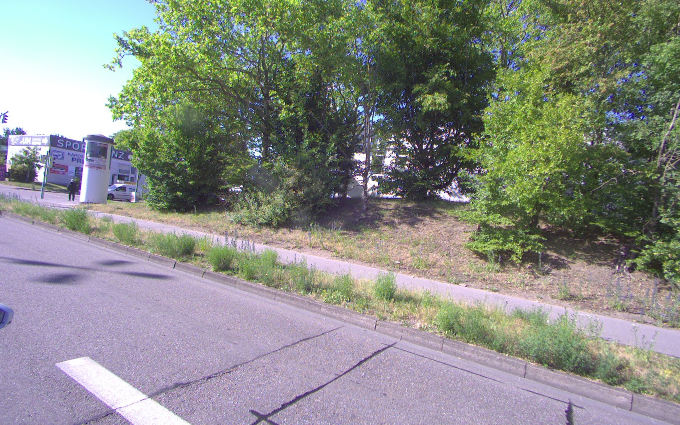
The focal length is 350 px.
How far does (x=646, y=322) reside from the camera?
6871mm

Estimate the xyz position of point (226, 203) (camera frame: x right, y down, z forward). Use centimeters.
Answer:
(-594, -93, 1800)

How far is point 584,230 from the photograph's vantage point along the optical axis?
36.0 ft

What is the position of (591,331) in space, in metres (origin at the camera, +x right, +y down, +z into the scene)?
(4.09, 1.72, 5.70)

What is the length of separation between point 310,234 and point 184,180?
900cm

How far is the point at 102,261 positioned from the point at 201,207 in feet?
33.3

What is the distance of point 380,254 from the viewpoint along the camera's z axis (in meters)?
10.6

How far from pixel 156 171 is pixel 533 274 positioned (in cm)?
1744

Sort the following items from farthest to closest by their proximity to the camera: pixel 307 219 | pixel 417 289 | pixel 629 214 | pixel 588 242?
pixel 307 219
pixel 588 242
pixel 629 214
pixel 417 289

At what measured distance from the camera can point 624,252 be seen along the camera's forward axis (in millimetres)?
8708

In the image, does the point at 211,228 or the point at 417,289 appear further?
the point at 211,228

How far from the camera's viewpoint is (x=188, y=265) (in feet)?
25.5

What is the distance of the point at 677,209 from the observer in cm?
834

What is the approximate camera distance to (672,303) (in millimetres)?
7334

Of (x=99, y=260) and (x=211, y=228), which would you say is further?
(x=211, y=228)

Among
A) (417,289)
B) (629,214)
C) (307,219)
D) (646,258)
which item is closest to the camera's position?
(417,289)

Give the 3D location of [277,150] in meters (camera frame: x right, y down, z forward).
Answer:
(-2.92, -3.16, 16.04)

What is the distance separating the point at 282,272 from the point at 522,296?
18.0ft

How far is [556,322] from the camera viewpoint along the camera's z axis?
5887 millimetres

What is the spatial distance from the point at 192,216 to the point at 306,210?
613 centimetres

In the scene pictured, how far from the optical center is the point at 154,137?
17.4 m

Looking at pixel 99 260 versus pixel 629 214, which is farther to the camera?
pixel 629 214

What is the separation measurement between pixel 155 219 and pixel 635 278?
1731 cm
